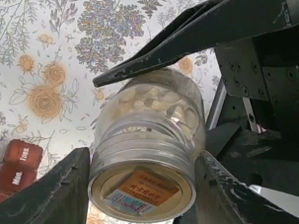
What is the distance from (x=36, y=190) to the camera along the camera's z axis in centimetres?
9.7

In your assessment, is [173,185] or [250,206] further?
[173,185]

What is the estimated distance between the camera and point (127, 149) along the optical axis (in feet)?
0.44

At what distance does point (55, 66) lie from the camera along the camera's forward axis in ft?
1.68

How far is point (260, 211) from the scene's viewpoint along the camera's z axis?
8.6 cm

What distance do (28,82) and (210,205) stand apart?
1.374 feet

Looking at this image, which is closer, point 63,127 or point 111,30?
point 63,127

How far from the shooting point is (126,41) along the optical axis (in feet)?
1.90

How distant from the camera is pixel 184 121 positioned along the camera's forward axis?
15.4 centimetres

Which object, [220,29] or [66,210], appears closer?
[66,210]

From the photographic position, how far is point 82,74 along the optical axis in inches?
20.82

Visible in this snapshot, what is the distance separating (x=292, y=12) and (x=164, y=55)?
0.07 meters

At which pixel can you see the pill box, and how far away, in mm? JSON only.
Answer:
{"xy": [6, 172], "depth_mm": 423}

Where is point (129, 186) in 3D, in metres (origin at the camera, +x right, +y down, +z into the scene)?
(-0.007, 0.027, 0.138)

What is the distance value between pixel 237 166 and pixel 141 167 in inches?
3.21

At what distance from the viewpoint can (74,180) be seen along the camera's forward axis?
0.369 ft

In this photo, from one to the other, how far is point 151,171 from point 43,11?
44.5cm

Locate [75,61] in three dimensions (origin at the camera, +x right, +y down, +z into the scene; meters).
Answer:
(-0.102, -0.069, 0.527)
